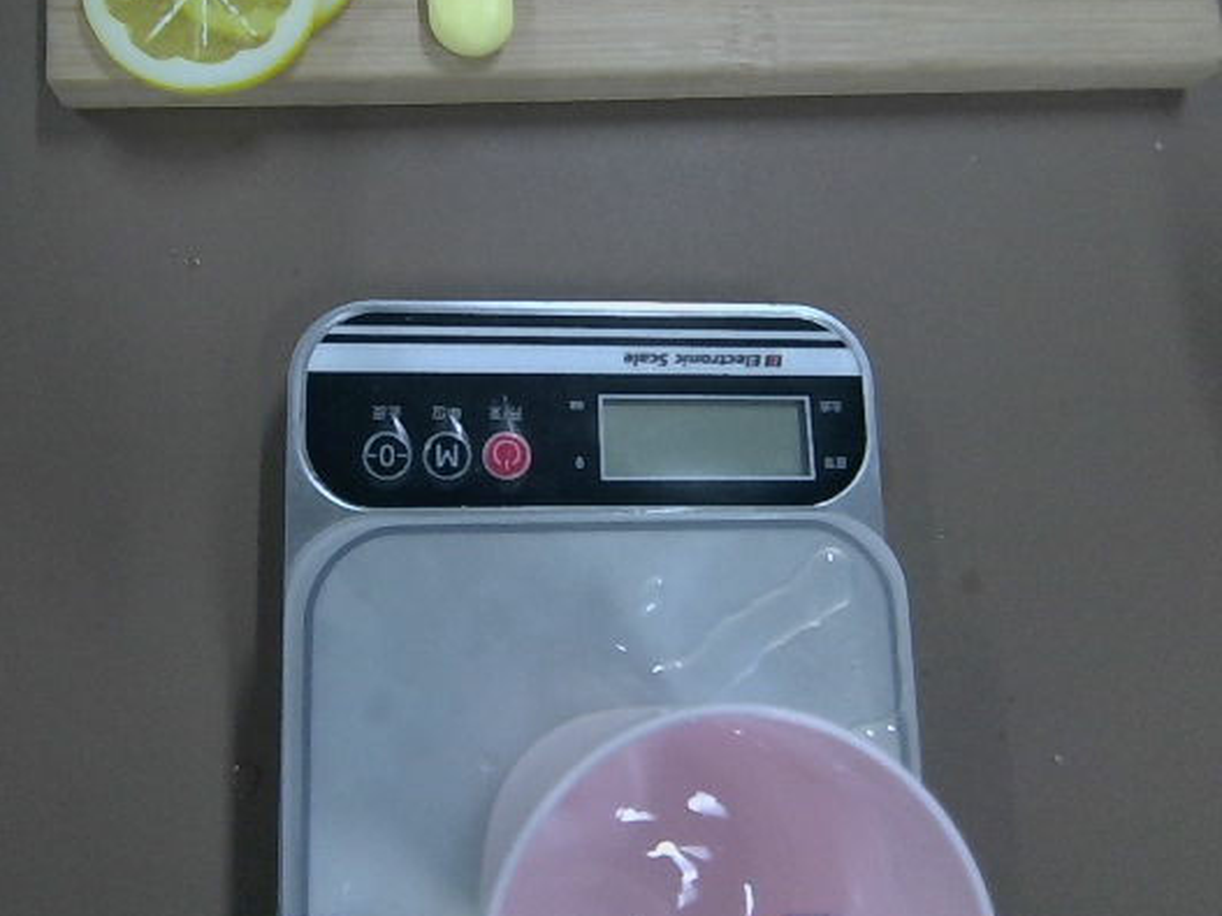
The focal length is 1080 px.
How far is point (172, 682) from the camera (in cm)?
26.5
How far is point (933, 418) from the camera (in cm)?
29.9
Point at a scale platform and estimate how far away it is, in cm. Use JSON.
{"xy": [437, 680], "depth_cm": 23.5}
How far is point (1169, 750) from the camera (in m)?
0.290
